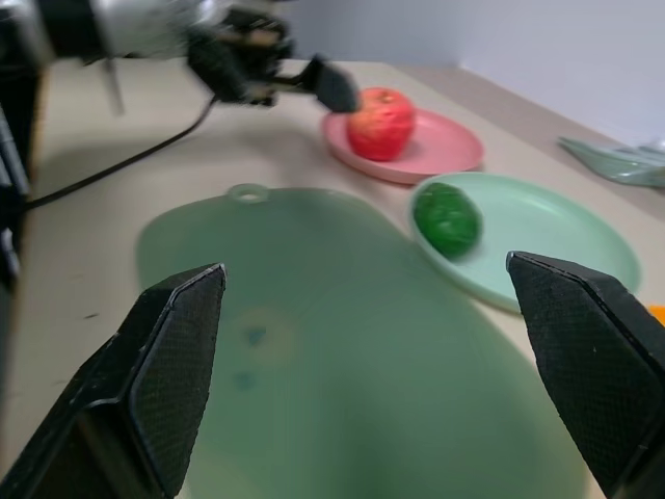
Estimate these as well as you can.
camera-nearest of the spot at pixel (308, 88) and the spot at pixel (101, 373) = the spot at pixel (101, 373)
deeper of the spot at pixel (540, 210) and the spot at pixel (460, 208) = the spot at pixel (540, 210)
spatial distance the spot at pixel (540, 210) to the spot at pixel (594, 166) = 19.4 centimetres
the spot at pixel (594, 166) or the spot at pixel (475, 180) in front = the spot at pixel (475, 180)
